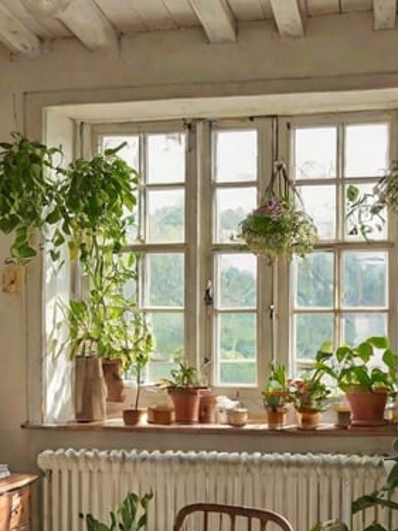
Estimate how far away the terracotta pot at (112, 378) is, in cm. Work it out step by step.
Edges: (110, 358), (116, 402)
True size ≈ 19.7 cm
Size in pixels = √((116 − 110)² + (402 − 358)²) = 44 px
Focal length ≈ 1110 px
Depth = focal length × true size ÷ size in pixels = 1110 × 19.7 ÷ 44 = 497.0 cm
